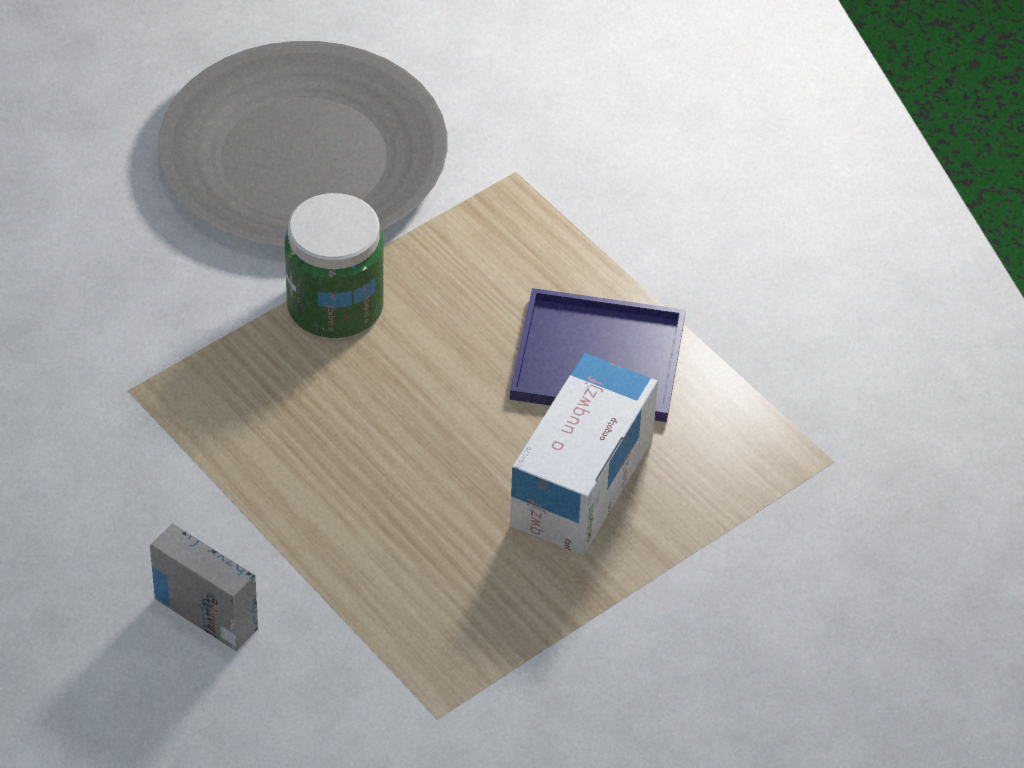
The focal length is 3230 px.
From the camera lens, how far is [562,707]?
2.48 meters

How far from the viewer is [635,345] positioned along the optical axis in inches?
107.04

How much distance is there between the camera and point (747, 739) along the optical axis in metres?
2.47

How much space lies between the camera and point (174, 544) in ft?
8.15

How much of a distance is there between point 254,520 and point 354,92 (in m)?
0.48

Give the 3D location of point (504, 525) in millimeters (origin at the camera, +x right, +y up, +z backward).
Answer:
(-6, -114, -2595)

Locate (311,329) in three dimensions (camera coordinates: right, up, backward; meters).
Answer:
(-0.168, 0.046, -2.709)

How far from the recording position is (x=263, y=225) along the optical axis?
9.134 feet

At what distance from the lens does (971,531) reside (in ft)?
8.54

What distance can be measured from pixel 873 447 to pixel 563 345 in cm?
27.4

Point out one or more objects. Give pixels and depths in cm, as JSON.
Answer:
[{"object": "box", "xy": [204, 586], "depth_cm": 247.1}]

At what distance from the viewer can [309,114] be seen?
288.4 cm

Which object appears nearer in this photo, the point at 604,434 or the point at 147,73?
the point at 604,434

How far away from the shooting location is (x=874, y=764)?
2.46 meters

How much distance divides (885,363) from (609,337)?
0.23 meters

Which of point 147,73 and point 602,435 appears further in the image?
point 147,73

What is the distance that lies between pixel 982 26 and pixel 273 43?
4.253 feet
